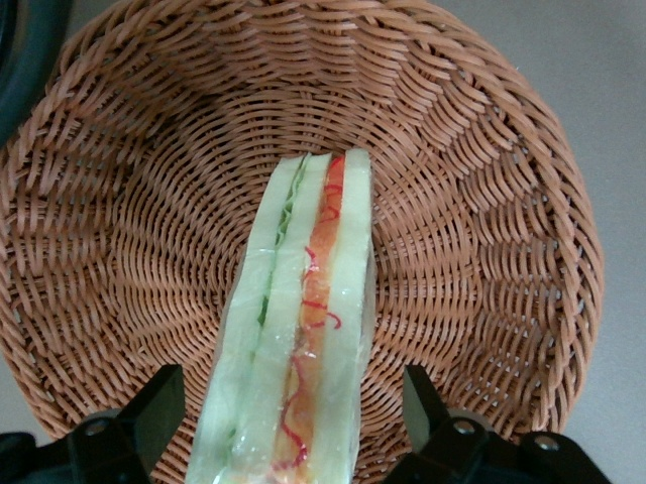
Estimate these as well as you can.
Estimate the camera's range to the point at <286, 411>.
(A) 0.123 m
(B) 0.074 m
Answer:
A
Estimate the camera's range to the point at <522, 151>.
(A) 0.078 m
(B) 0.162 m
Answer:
B
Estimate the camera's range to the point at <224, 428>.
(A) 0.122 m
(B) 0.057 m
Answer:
A
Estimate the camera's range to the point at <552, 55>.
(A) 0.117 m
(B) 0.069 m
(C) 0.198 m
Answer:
C
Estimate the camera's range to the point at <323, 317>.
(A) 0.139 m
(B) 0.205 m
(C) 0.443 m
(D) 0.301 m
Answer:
A
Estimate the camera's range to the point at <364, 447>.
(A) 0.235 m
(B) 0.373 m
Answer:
A
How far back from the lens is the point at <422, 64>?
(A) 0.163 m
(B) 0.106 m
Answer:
A
